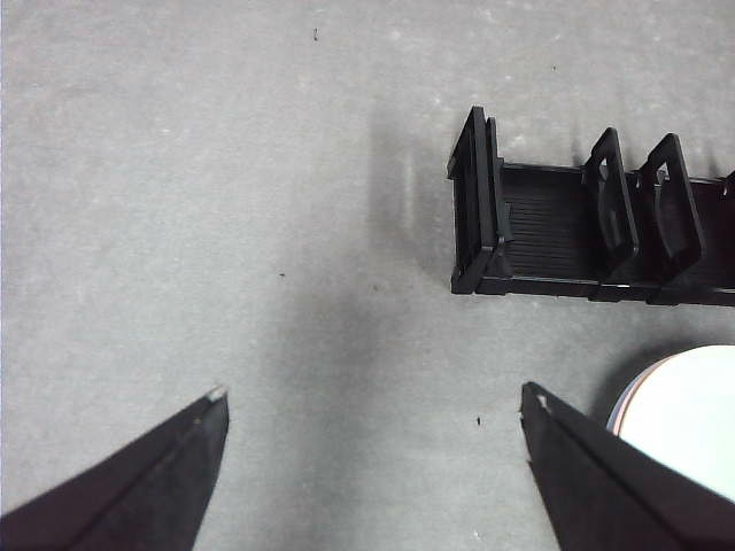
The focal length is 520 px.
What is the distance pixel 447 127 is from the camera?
1.553 feet

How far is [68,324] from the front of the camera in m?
0.371

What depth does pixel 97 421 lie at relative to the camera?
1.143ft

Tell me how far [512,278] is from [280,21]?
0.332 m

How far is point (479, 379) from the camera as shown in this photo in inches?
15.21

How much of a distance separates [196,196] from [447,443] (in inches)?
10.68

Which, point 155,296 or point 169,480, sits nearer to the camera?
point 169,480

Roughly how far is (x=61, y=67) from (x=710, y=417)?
60.2 centimetres

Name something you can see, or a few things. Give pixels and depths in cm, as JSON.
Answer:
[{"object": "grey table", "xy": [229, 208], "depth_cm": 42.0}]

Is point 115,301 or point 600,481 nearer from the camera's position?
point 600,481

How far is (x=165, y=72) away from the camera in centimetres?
46.5

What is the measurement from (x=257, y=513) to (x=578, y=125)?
424 mm

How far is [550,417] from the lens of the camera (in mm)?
102

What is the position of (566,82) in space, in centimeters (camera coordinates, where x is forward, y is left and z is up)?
(50.9, -18.5, 18.9)

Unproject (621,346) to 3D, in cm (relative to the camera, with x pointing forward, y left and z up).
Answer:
(40.8, -19.1, -5.5)

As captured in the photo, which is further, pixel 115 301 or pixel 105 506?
pixel 115 301

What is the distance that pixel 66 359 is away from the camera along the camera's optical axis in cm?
36.2

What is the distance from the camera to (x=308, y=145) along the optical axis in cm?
45.1
